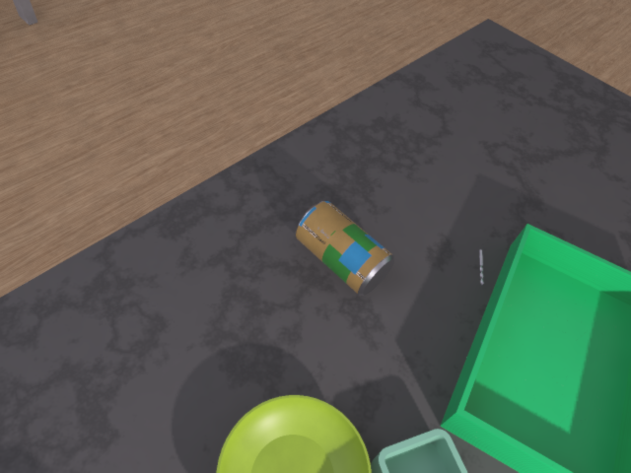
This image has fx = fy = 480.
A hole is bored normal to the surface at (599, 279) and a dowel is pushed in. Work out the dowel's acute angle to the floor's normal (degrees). 90
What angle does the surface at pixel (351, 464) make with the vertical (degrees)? 50
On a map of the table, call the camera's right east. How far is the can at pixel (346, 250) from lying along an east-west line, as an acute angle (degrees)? 45
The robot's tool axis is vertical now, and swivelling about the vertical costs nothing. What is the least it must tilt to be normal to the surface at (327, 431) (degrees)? 37
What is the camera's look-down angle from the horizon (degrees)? 53
